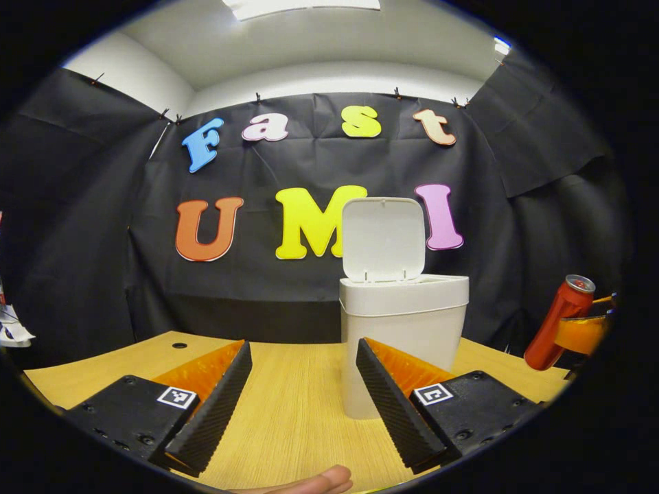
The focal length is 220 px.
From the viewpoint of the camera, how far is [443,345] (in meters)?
0.236

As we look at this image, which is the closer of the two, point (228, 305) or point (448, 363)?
point (448, 363)

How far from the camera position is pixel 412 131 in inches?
34.31

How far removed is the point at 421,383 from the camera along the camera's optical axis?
8.0 centimetres

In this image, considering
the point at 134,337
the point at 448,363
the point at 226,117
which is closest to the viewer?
the point at 448,363

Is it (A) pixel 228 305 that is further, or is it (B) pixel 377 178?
(B) pixel 377 178

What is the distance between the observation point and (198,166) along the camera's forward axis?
76.7cm

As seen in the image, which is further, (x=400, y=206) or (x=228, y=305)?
(x=228, y=305)

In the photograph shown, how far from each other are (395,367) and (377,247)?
34.8 centimetres

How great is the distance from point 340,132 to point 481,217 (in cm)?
73.5

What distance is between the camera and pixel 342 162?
0.824 meters

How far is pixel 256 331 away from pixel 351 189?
26.10 inches

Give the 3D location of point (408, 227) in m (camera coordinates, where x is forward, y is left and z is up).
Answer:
(0.441, -0.166, 0.047)

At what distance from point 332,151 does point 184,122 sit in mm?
833

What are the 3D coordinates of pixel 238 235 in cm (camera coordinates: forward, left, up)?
(73.5, 32.3, 4.8)

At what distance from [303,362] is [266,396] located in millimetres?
187

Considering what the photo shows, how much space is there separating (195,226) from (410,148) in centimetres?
97.4

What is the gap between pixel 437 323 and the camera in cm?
23.8

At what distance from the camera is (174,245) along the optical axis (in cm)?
69.4

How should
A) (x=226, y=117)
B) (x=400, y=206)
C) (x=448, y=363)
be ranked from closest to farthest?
1. (x=448, y=363)
2. (x=400, y=206)
3. (x=226, y=117)

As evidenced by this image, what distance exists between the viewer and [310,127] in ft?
2.807

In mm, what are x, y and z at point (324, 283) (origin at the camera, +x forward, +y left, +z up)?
(688, 15, -130)

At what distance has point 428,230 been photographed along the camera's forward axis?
0.761 metres
